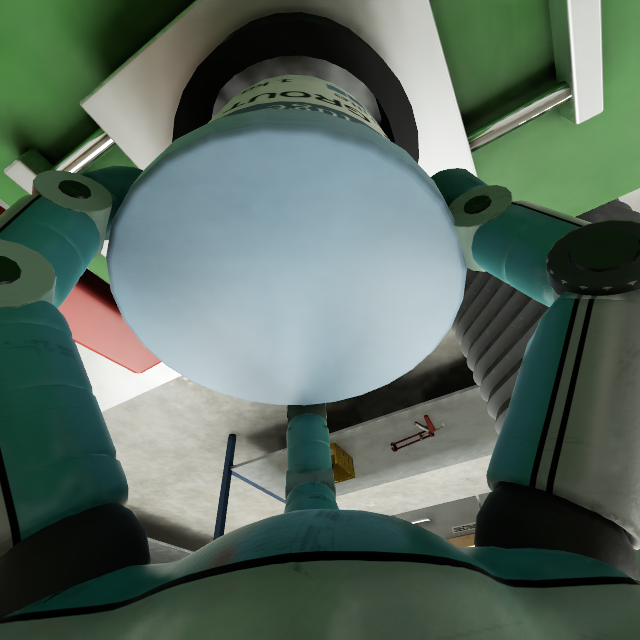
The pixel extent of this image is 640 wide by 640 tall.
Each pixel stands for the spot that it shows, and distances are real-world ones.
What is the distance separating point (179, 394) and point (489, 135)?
218.7 centimetres

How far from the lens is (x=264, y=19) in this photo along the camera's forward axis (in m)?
0.163

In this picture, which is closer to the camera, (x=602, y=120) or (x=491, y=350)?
(x=602, y=120)

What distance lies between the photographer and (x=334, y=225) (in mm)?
93

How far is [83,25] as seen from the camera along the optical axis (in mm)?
198

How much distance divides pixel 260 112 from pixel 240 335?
65 mm

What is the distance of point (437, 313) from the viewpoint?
0.115 metres

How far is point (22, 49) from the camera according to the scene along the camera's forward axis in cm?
20.4

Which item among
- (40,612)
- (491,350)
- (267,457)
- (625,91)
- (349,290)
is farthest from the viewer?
(267,457)

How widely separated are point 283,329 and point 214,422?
95.57 inches

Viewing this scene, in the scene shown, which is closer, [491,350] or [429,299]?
[429,299]

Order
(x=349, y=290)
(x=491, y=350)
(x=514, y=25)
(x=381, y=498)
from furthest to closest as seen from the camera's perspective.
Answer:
(x=381, y=498) > (x=491, y=350) > (x=514, y=25) > (x=349, y=290)

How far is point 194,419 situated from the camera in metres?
2.324

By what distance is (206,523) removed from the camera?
360.8 centimetres

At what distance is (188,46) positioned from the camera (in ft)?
0.599

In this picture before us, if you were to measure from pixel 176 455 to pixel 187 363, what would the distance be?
2858mm

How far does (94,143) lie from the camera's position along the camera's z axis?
223mm

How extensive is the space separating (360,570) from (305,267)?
0.082 m

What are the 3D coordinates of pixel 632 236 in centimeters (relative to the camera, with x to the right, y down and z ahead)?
(5.5, -1.5, 6.4)

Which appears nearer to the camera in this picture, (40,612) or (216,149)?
(40,612)

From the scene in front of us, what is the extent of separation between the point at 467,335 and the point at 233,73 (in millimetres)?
806

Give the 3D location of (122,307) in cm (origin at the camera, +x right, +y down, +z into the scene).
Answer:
(-5.9, -0.4, 11.0)

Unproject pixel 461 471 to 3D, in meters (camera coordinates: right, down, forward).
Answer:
(1.175, 1.258, 3.047)
